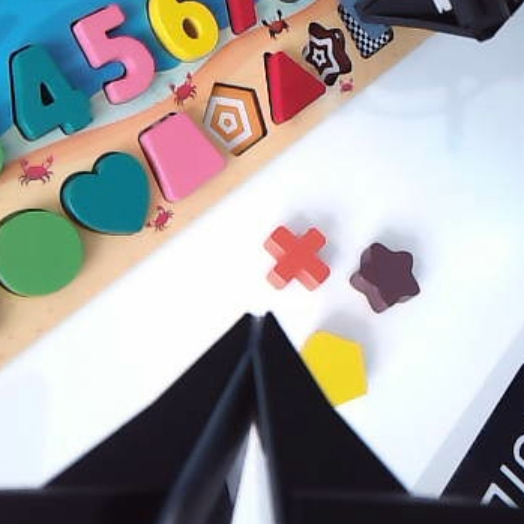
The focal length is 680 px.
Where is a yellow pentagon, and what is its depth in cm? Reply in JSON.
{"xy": [334, 367], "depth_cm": 29.7}
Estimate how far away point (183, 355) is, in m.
0.284
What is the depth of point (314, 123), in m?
0.348
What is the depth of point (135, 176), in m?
0.282
